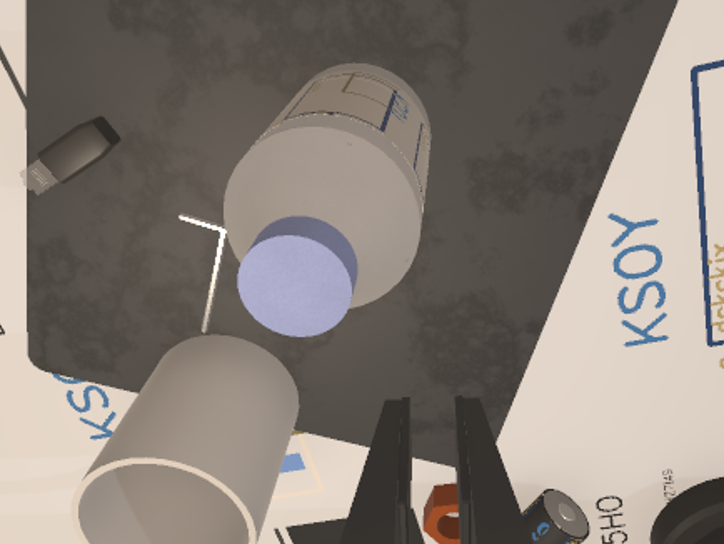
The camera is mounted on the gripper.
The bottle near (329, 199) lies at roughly 202 millimeters from the camera.
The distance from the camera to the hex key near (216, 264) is 348 millimeters.
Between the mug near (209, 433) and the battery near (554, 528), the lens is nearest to the mug.
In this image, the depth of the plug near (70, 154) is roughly 320 millimeters.
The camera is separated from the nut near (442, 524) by 400 millimeters.
